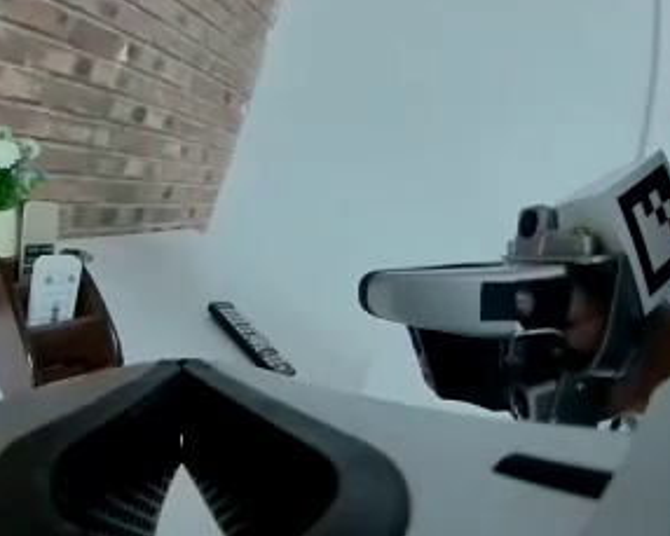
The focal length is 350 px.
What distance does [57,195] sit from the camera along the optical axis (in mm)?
497

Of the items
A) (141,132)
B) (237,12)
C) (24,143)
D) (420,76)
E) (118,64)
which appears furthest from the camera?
(420,76)

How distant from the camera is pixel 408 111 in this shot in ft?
3.041

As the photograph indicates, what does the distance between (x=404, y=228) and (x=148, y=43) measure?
76.5 cm

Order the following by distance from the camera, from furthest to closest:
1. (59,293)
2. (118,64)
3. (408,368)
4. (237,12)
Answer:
(408,368) → (237,12) → (118,64) → (59,293)

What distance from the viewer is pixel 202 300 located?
64.8 centimetres

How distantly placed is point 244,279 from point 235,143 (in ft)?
1.518

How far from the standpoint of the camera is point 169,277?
2.164 ft

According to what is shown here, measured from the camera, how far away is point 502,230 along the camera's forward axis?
0.940m

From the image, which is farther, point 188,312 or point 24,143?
point 188,312

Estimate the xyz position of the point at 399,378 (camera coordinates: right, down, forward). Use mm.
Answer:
(183, 298, 1043)

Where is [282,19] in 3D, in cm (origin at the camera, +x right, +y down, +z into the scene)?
(-10.5, -75.1, 93.2)

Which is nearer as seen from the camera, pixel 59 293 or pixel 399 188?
pixel 59 293

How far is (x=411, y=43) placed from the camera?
35.10 inches

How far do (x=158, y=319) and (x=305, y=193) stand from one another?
61.5 centimetres

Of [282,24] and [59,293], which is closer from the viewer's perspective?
[59,293]

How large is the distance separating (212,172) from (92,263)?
0.521 meters

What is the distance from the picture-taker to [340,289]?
1.043 meters

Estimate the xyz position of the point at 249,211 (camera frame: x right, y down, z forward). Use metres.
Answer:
(-0.252, -0.169, 1.060)

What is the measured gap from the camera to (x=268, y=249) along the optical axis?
1.067m

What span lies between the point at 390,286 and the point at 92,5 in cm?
61.8

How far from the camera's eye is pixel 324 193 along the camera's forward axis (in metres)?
1.006

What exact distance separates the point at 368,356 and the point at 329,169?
508 mm
